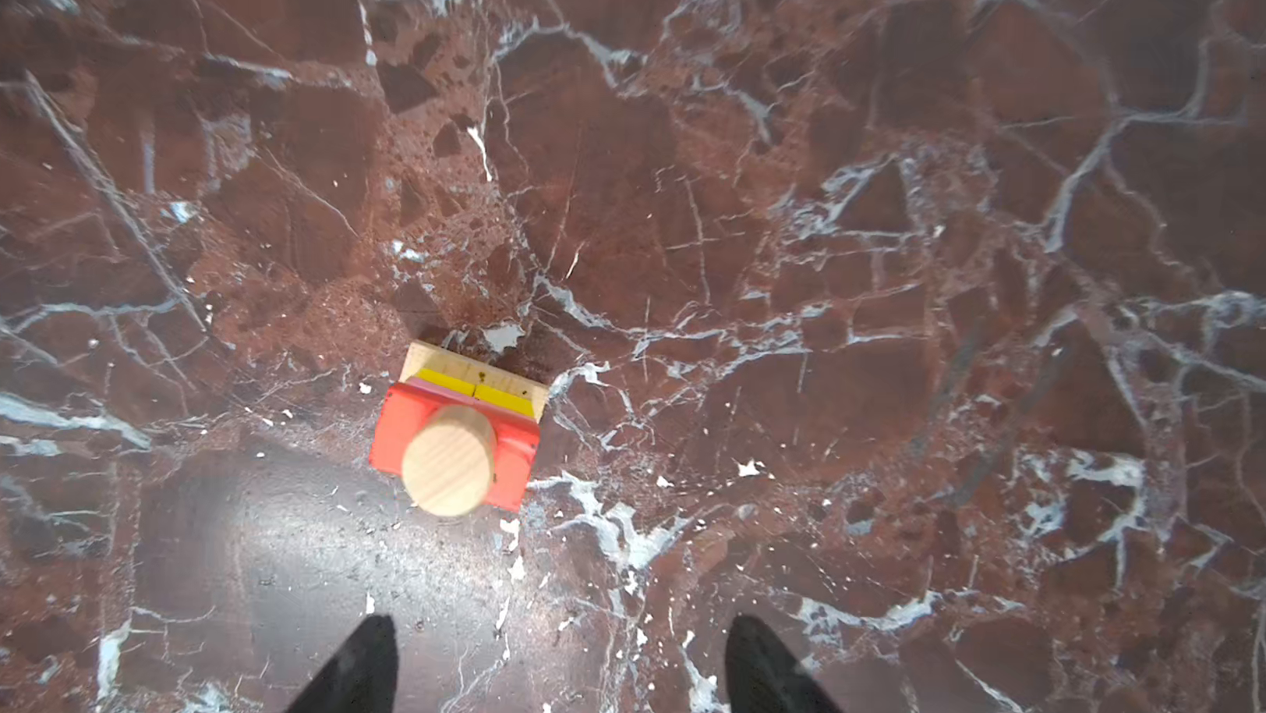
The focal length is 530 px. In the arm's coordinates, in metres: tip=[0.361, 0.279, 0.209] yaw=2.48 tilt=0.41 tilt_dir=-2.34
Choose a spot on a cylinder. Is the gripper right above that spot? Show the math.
Cylinder: pixel (447, 464)
Going straight down, the gripper lands at: (536, 464)
Offset right in the image: about -0.030 m
Offset up in the image: about 0.009 m
Image right, in the arm's axes = (cos(yaw), sin(yaw)) = (cos(2.48), sin(2.48)) = (-0.789, 0.614)
Image up, in the arm's axes = (-sin(yaw), cos(yaw)) = (-0.614, -0.789)
Move = offset right * image right + offset up * image up = -0.030 * (-0.789, 0.614) + 0.009 * (-0.614, -0.789) = (0.018, -0.026) m
New position = tip + move = (0.361, 0.279) + (0.018, -0.026) = (0.379, 0.253) m
Length of the move = sqrt(0.018^2 + (-0.026)^2) = 0.032 m
Lined up (within 0.02 m)? 0.032 >= 0.02, so no
